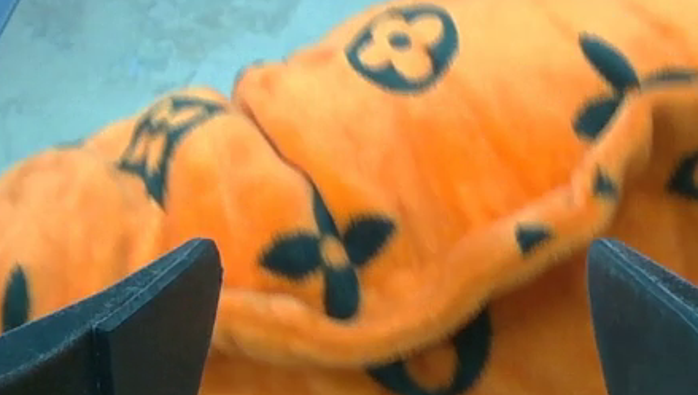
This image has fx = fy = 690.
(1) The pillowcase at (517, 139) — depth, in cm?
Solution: 22.7 cm
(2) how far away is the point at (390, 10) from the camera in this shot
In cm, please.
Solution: 30.4 cm
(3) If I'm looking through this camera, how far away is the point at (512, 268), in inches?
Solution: 7.8 in
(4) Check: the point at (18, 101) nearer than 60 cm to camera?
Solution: no
